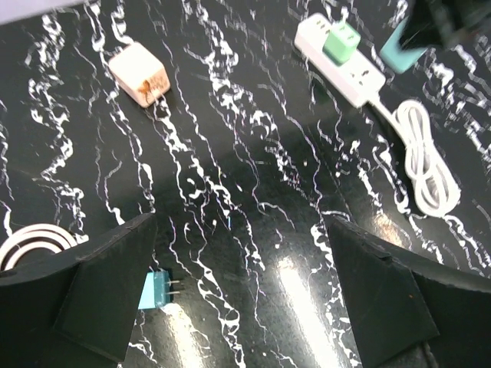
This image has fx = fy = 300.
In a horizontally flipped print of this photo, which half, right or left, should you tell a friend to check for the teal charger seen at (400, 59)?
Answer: left
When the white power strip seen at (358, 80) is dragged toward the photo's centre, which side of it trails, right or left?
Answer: right
